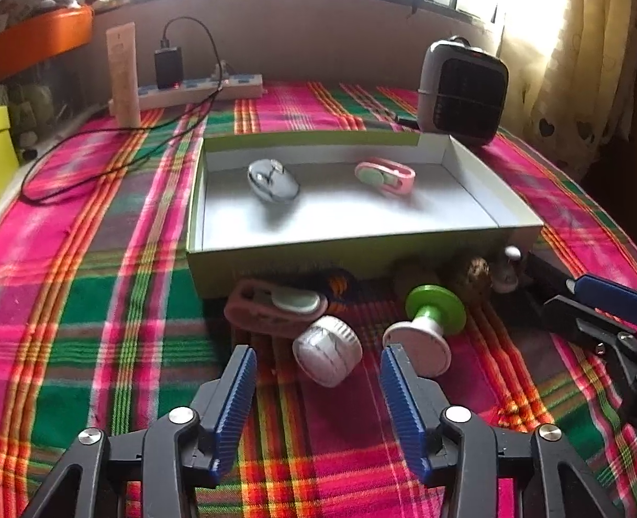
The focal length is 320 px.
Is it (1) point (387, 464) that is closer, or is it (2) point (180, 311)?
(1) point (387, 464)

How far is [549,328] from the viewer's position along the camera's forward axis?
126 millimetres

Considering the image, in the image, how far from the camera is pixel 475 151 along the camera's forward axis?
374 mm

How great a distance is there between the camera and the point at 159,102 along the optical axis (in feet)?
1.35

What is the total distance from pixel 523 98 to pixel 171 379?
0.94 m

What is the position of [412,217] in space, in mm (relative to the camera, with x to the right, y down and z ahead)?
(72, -33, 241)

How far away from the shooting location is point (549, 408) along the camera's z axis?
131mm

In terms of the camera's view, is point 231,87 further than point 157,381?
Yes

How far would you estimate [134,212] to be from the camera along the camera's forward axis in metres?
0.22

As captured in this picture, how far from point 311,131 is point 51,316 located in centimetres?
24.5

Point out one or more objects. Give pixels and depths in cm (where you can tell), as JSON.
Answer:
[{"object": "pink clip", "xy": [383, 175], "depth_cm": 26.0}, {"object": "curtain", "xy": [580, 45]}, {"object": "tray", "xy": [496, 199], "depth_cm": 24.5}, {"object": "white cap", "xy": [327, 350], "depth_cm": 12.8}, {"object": "mouse", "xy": [272, 179], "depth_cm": 22.9}, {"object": "woven plaid cloth", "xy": [56, 333], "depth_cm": 14.0}]

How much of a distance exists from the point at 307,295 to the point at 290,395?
48 millimetres

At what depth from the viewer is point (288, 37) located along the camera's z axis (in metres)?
0.53

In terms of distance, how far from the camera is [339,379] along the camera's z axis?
130 mm

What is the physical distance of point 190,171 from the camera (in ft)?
0.89

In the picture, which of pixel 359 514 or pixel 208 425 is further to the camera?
pixel 359 514

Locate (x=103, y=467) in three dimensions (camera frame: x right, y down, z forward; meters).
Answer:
(-0.050, 0.048, 0.051)

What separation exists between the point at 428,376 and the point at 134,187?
270mm
